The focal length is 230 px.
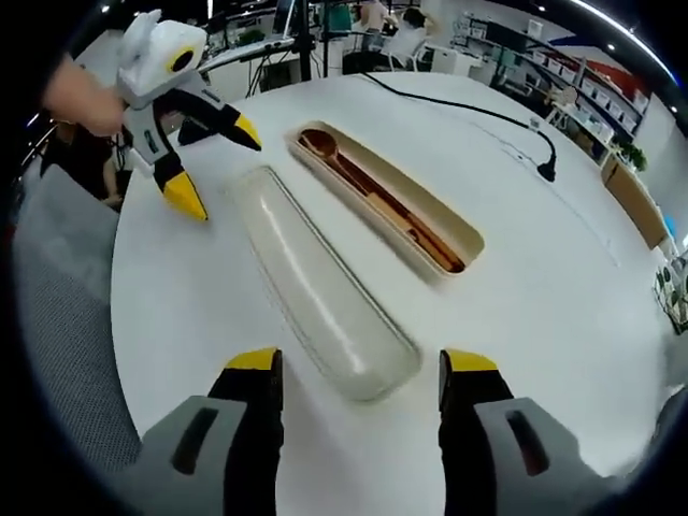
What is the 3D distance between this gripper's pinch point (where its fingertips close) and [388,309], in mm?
28

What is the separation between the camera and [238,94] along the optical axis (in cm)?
143.4

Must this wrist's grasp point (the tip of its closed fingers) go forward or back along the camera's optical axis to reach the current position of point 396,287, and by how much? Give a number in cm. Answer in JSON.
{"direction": "forward", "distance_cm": 2.9}

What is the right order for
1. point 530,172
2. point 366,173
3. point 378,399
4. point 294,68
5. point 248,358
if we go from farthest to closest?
point 294,68, point 530,172, point 366,173, point 378,399, point 248,358

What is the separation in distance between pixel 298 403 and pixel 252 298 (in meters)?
0.08

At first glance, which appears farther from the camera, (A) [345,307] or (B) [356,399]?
(A) [345,307]

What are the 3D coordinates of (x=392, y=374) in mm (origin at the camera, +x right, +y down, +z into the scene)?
(23, 76, 123)

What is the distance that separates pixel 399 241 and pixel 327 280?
59 millimetres

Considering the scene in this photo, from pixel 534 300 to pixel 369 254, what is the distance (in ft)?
0.50

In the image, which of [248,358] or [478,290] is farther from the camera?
[478,290]

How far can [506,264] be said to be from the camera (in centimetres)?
16.9

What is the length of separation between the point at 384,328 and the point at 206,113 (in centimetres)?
25.2

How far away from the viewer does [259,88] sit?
5.055ft

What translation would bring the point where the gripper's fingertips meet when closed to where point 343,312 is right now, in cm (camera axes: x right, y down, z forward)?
(-1.9, -1.5, 1.8)

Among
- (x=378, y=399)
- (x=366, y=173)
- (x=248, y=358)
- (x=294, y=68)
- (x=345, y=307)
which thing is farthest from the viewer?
(x=294, y=68)

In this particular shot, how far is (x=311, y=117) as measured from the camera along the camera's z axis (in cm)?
30.7

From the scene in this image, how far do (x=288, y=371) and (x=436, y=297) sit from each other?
112 mm

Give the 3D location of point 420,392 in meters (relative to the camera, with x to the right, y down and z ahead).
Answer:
(0.040, 0.088, 0.116)

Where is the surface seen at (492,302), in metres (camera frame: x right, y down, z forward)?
(0.107, 0.040, 0.150)

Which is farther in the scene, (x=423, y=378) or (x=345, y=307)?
(x=345, y=307)

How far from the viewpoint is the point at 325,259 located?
0.17 metres

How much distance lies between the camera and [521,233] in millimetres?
190

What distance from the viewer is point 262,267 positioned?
162 mm

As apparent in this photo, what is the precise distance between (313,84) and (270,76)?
185.2 cm

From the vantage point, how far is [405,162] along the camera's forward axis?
0.24 m

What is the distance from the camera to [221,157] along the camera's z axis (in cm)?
24.9

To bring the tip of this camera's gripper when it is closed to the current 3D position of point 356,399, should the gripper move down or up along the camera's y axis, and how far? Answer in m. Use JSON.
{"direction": "down", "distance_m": 0.033}
